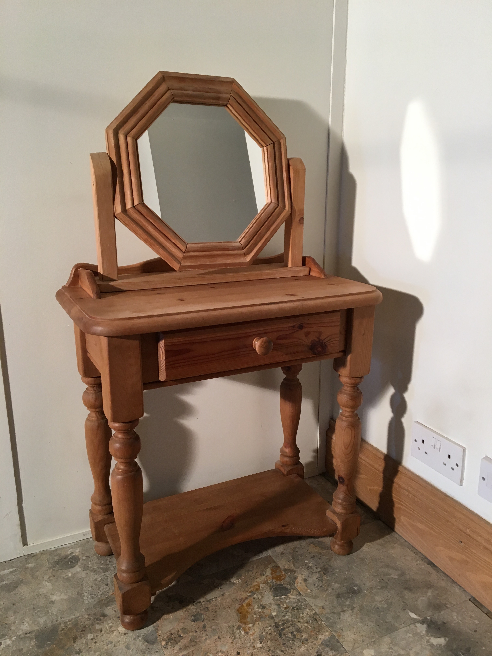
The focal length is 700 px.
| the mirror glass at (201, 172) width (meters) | 0.3 |
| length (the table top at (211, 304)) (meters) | 0.7 |
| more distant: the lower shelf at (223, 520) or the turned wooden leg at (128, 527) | lower shelf |
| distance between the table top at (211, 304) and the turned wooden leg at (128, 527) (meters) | 0.5 |
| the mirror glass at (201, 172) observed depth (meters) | 1.7 |
